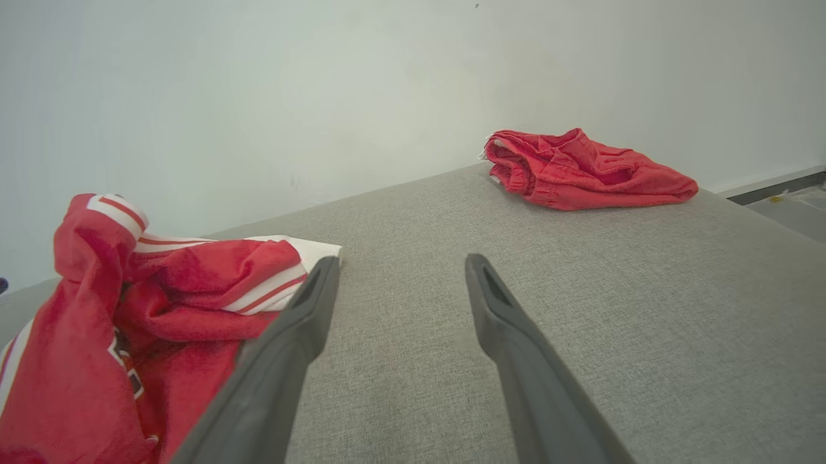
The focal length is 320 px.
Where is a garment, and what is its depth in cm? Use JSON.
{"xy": [569, 173], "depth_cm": 28.6}
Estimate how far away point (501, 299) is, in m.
0.093
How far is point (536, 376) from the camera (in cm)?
6.7
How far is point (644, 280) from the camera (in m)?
0.218
